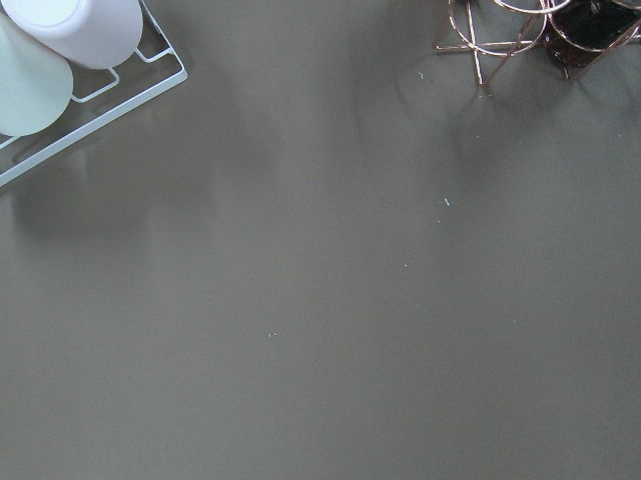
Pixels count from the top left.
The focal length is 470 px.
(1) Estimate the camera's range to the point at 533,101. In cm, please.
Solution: 45.5 centimeters.
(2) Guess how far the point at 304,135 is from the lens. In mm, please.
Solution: 444 millimeters or so.
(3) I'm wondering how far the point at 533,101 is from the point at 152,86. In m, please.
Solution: roughly 0.369 meters
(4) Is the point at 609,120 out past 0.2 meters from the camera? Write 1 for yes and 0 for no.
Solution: 1
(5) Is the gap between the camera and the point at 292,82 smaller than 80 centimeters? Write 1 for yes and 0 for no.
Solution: 1
